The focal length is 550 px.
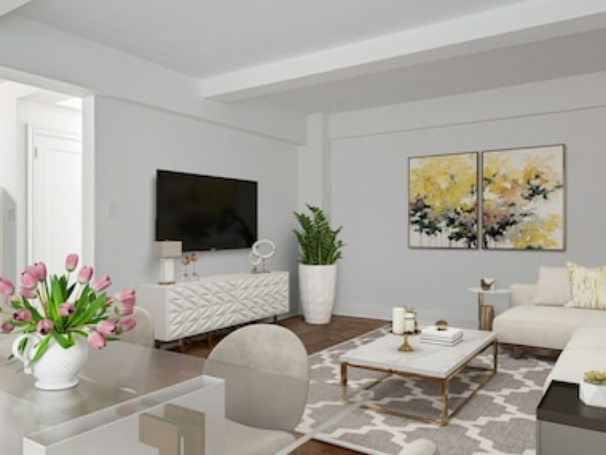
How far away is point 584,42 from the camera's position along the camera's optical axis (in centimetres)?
490

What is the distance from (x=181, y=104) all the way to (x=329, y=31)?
1791 mm

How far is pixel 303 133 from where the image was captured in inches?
294

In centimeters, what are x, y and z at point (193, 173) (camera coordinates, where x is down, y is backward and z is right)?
(-58, -582, -118)

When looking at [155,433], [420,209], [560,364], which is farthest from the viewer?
[420,209]

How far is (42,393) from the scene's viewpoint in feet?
5.07

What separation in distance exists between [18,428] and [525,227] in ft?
19.4

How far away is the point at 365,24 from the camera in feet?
14.0

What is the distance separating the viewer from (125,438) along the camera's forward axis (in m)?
1.25

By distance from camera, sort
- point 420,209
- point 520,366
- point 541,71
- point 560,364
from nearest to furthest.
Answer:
point 560,364 < point 520,366 < point 541,71 < point 420,209

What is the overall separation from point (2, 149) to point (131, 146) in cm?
164

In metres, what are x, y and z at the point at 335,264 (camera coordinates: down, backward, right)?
(0.47, -7.06, 0.40)

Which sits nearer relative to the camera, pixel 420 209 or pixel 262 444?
pixel 262 444

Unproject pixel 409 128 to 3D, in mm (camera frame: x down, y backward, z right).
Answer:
(-1207, -6930, 1276)

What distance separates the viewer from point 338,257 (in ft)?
23.0

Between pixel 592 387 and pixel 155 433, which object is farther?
pixel 592 387

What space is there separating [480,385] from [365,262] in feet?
10.9

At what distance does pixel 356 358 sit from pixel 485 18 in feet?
8.41

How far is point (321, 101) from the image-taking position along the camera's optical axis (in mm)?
6764

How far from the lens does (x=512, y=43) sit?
166 inches

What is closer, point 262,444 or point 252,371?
point 262,444

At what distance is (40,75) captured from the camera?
4.05 metres

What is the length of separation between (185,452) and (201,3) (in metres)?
3.33
